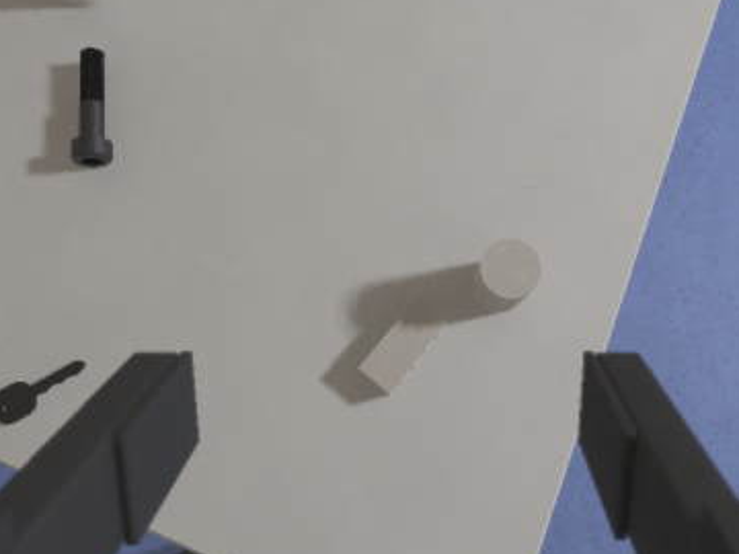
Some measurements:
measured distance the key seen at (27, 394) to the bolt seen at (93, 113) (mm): 184
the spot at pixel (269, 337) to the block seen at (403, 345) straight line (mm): 88
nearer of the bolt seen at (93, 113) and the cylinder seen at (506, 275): cylinder
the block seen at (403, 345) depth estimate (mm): 418
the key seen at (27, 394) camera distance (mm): 438
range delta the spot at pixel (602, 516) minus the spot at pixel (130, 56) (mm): 733
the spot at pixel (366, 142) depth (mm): 465
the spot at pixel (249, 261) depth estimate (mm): 452
